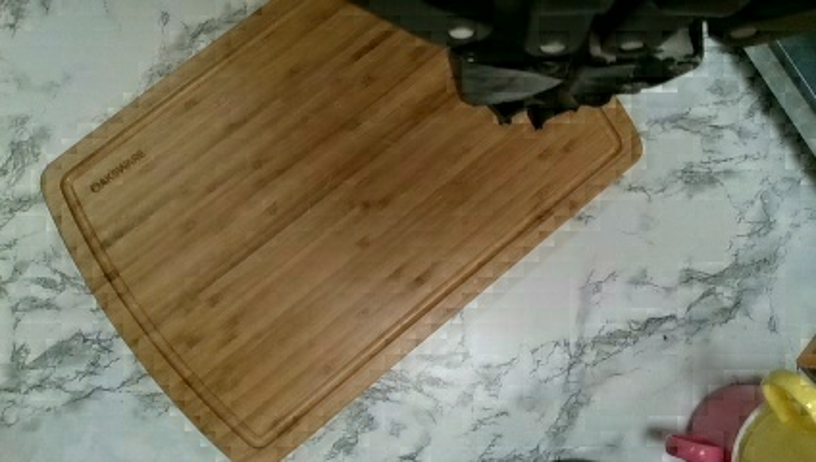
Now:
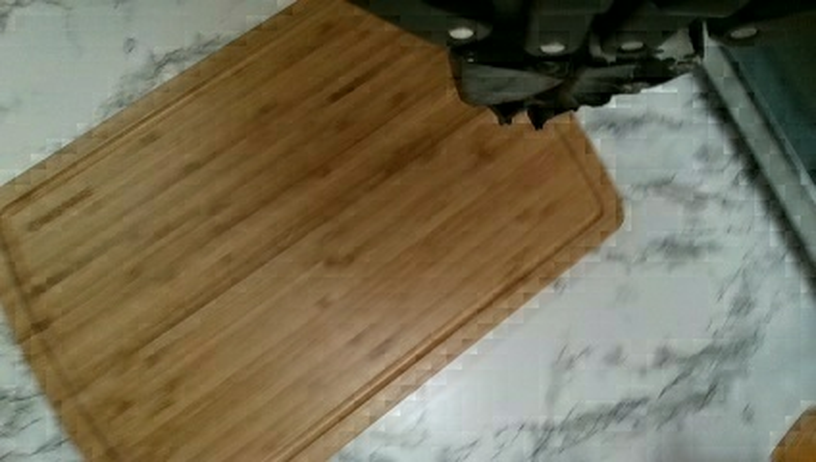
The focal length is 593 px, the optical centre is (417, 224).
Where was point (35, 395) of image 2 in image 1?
[112, 337]
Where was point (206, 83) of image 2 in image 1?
[241, 47]
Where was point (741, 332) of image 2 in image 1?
[762, 250]
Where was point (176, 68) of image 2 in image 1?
[208, 37]
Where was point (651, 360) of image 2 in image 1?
[676, 280]
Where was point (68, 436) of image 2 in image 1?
[146, 370]
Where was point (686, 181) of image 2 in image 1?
[701, 114]
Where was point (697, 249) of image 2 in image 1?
[716, 175]
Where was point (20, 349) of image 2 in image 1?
[94, 298]
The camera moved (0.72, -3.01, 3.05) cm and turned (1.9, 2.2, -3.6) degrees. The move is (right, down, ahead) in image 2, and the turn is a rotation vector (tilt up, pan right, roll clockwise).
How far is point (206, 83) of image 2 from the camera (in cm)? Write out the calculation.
In image 1: (241, 47)
Lens distortion: small
With the camera's turn undone = (241, 47) rotated by (-1.9, -2.2, 3.6) degrees = (229, 55)
Parallax in y = 55 - 83 = -28 px
Pixels from centre = 55 - 224 = -169 px
Depth = (focal length * move down - pixels from centre * move ahead) / parallax = (593 * (-3.01) - (-169) * 3.05) / (-28) = (-1784.93 - (-515.45)) / (-28) = -1269.48 / (-28) = 45.3 cm
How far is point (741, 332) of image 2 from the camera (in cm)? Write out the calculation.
In image 1: (762, 250)
Lens distortion: small
With the camera's turn undone = (762, 250) rotated by (-1.9, -2.2, 3.6) degrees = (730, 289)
Parallax in y = 289 - 332 = -43 px
Pixels from centre = 289 - 224 = 65 px
Depth = (focal length * move down - pixels from centre * move ahead) / parallax = (593 * (-3.01) - 65 * 3.05) / (-43) = (-1784.93 - 198.25) / (-43) = -1983.18 / (-43) = 46.1 cm
